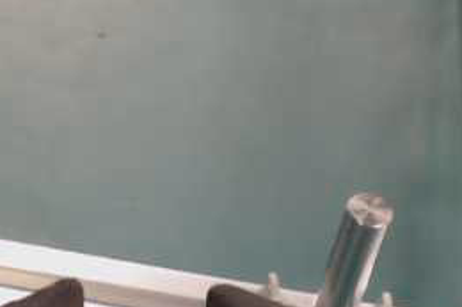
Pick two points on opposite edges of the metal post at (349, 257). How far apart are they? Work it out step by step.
Physical span ≈ 1.2 cm
Endpoints: (331, 251), (373, 265)
Span in pixels = √((373 − 331)² + (265 − 251)²) = 44 px
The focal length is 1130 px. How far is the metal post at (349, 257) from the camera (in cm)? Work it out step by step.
Distance from the camera = focal length × physical span / span in pixels = 1130 × 1.2 / 44 = 30.8 cm
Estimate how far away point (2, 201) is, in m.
0.393
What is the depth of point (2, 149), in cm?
41.0
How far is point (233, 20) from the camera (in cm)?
47.2
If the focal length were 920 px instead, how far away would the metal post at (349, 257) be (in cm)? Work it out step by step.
Distance from the camera = focal length × physical span / span in pixels = 920 × 1.2 / 44 = 25.1 cm
